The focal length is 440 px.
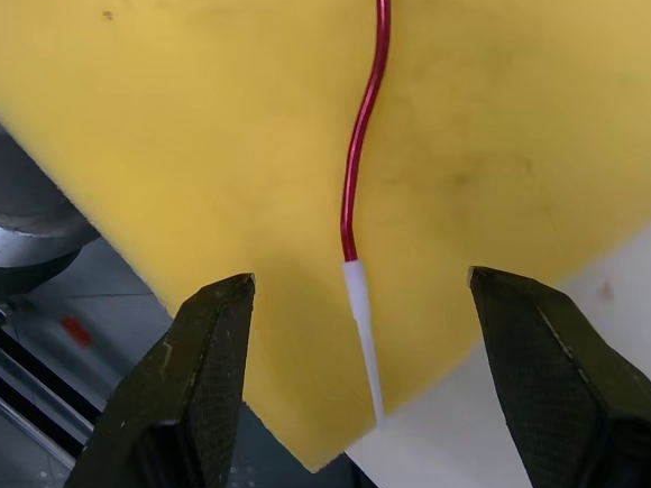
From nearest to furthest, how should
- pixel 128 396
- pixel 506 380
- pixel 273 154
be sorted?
pixel 128 396 < pixel 506 380 < pixel 273 154

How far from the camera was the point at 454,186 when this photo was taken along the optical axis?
4.32 inches

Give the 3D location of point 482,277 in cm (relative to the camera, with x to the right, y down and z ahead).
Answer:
(3.7, 0.8, 10.2)

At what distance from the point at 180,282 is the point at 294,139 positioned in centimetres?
4.7

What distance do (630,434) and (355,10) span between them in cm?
9.8

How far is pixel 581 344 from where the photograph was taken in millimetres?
68

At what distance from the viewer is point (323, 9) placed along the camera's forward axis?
0.335ft

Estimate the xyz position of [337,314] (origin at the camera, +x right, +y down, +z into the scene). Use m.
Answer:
(0.003, 0.018, 0.115)

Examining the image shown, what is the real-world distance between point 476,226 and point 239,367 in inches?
2.64

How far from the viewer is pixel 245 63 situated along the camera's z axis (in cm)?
10.6

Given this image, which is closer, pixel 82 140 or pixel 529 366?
pixel 529 366

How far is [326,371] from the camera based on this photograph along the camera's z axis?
11.8 cm

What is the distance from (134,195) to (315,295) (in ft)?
0.180

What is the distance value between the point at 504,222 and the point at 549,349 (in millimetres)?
47

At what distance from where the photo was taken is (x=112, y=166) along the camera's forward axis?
4.51 inches

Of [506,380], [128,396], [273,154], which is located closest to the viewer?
[128,396]

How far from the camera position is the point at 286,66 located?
0.105m

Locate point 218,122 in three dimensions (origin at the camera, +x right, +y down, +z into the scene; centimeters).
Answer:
(-2.7, -3.0, 10.8)

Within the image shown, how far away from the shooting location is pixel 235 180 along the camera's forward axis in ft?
0.366

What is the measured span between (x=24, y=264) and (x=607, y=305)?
0.284 meters

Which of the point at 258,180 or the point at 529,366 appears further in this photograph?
the point at 258,180

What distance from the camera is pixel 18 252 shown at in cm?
24.3
